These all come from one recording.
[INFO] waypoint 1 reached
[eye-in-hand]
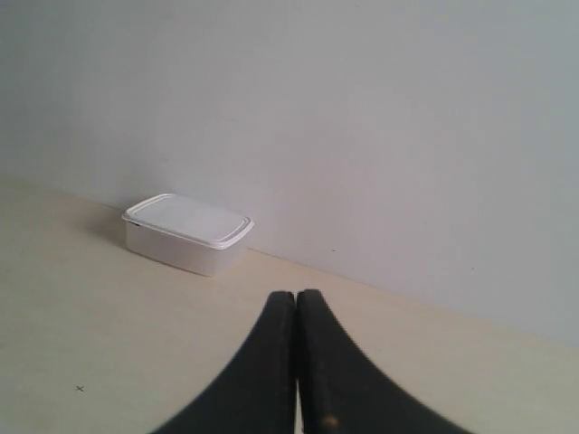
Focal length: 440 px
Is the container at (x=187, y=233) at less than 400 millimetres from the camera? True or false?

false

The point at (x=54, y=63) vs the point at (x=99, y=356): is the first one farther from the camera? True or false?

true

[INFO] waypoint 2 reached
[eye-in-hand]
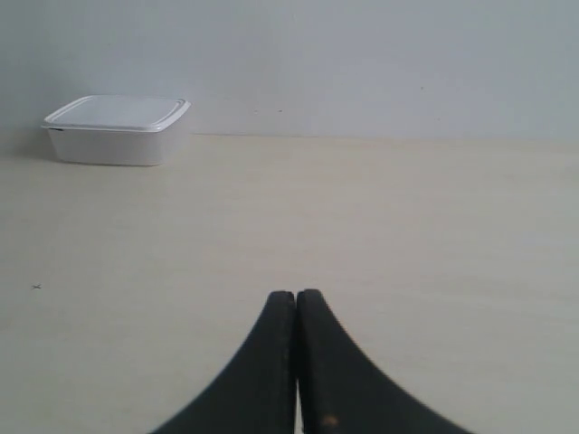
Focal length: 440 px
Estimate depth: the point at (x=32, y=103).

758 millimetres

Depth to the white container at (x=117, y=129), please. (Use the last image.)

615 millimetres

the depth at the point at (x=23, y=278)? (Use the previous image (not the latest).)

604 millimetres

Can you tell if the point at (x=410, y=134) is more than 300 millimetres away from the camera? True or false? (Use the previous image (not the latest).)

true

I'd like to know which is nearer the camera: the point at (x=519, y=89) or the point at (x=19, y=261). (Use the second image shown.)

the point at (x=19, y=261)

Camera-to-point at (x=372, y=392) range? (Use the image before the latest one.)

71 millimetres

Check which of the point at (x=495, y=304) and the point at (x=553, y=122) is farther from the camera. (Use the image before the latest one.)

the point at (x=495, y=304)

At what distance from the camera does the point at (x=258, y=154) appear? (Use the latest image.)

670 millimetres

